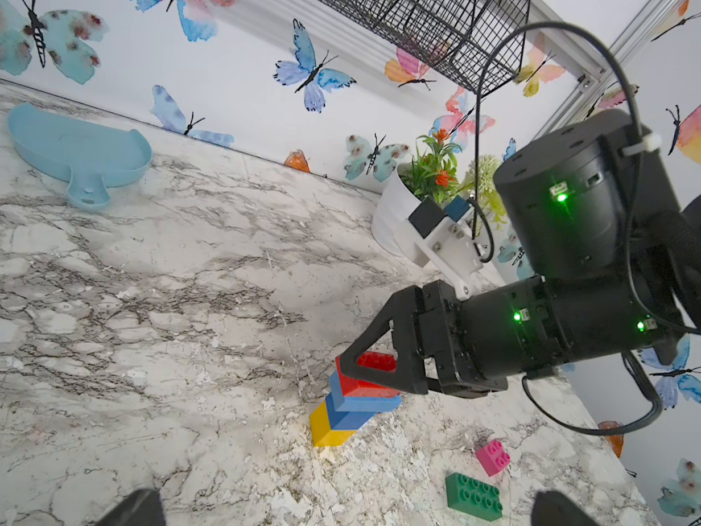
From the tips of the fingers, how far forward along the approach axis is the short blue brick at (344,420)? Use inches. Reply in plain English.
Depth-wise, along the approach, the short blue brick at (344,420) lies in front of the fingers by 7.7 inches.

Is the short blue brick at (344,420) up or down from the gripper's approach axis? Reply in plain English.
In the tool frame, pointing straight at the short blue brick at (344,420) requires the gripper to move down.

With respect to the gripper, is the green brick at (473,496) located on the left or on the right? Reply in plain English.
To center on the green brick at (473,496), the arm must translate right.

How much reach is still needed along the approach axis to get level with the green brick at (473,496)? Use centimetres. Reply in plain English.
The forward distance from the fingertips along the gripper's axis to the green brick at (473,496) is 22.2 centimetres.

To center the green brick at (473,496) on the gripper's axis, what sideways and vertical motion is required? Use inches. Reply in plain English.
The sideways and vertical offset from the gripper's axis to the green brick at (473,496) is 5.7 inches to the right and 11.8 inches down.

